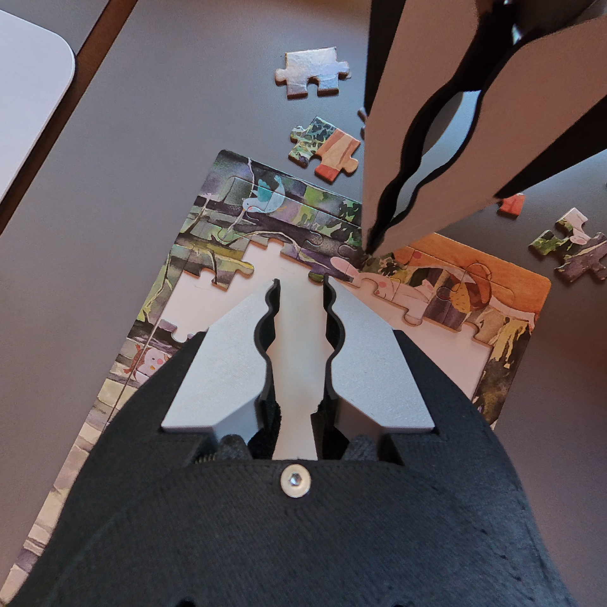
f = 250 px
Can you see whether pixel (534,222) or the pale rounded slab at (29,98) is farther from the camera?
Options: the pale rounded slab at (29,98) | pixel (534,222)

the pale rounded slab at (29,98)

In this photo, does the jigsaw puzzle at (285,229) lie less than 10 inches from the point the shot was taken from?
Options: No | Yes

Yes

The red scrap at (512,205) and pixel (57,31): how much farther off is the second one?
Options: 1.2 inches | 0.4 inches | 0.7 inches

1.2 inches

how far away is pixel (563,542) from the camera in this shot
Options: 5.3 inches | 3.7 inches | 2.6 inches | 7.5 inches

5.3 inches

